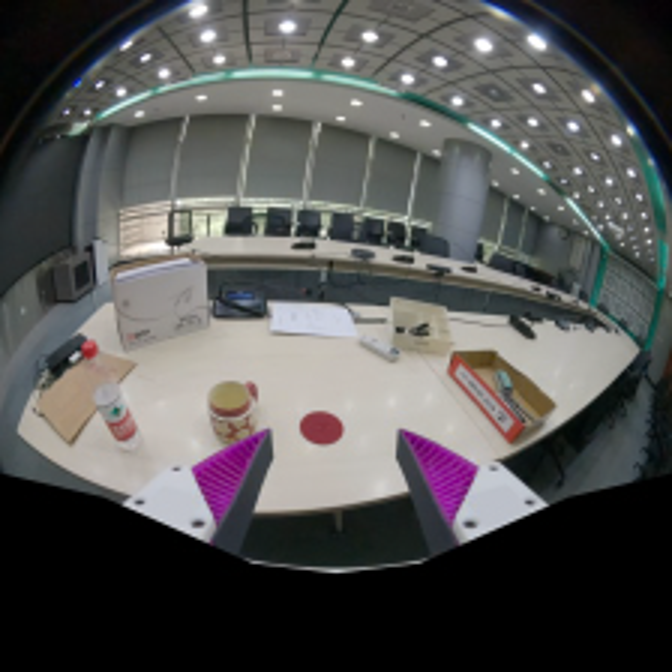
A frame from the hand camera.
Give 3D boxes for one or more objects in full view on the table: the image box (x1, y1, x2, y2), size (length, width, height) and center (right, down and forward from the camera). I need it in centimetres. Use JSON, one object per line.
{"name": "patterned ceramic mug", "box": [207, 381, 258, 444], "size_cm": [10.1, 8.5, 9.3], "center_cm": [-19.0, 14.5, 45.4]}

